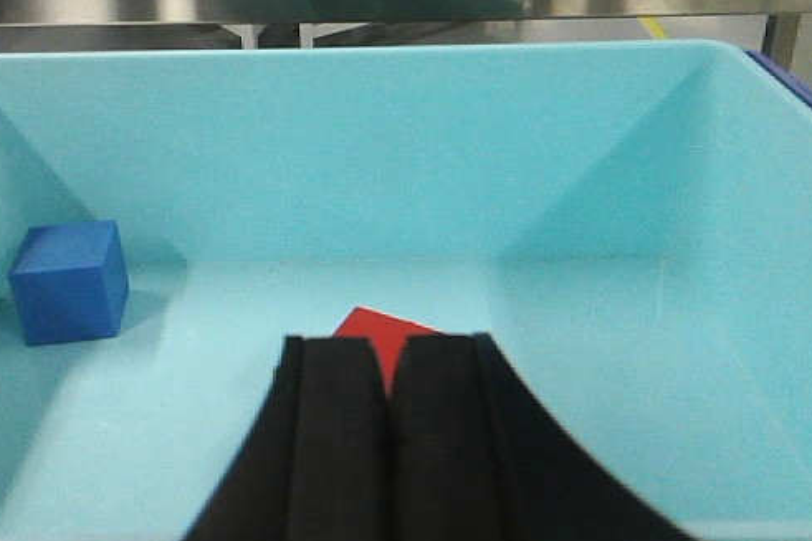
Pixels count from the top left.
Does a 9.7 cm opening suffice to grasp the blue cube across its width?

yes

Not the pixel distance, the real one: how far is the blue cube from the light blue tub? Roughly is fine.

~25 cm

